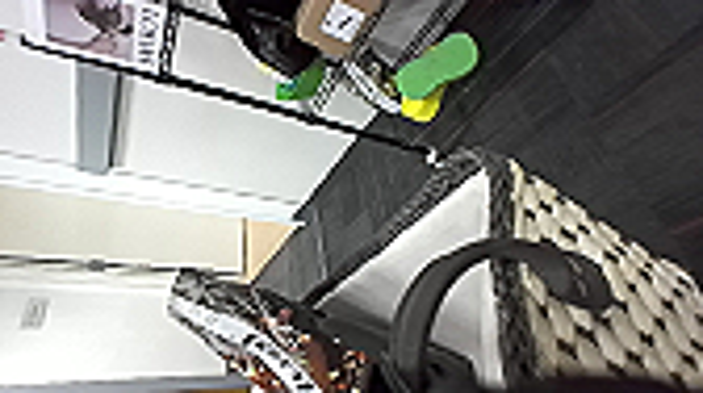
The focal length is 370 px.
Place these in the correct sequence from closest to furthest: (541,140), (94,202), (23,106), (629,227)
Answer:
1. (629,227)
2. (541,140)
3. (23,106)
4. (94,202)

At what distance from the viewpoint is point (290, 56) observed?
0.917 metres

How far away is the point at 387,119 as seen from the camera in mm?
1690

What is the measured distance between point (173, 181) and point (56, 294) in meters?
1.523

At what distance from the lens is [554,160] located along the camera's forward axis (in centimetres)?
102.0

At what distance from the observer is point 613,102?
90.9cm

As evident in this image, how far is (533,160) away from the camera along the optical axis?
107.9cm

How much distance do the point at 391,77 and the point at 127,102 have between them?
103.7 cm

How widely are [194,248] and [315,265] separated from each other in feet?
3.761

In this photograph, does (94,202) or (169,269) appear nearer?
(94,202)

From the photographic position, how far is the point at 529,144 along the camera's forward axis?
1097mm

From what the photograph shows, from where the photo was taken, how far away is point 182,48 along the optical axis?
126.1 cm

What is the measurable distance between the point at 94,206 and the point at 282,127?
144.9cm

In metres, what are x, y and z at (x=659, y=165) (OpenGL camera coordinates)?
(0.707, 0.077, -0.806)

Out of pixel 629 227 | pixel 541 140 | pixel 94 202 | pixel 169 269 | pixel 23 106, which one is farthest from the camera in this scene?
pixel 169 269

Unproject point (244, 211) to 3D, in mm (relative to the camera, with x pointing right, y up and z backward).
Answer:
(-559, -65, -2119)

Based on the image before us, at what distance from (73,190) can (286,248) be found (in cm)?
133.1

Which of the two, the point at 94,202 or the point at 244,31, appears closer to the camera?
the point at 244,31

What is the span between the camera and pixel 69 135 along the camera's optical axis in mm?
1507

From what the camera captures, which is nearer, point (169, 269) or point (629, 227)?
point (629, 227)

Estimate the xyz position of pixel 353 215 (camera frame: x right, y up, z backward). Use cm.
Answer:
(6.4, -8.1, -191.1)

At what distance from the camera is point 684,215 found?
2.473 ft

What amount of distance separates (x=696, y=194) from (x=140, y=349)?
3.080 m
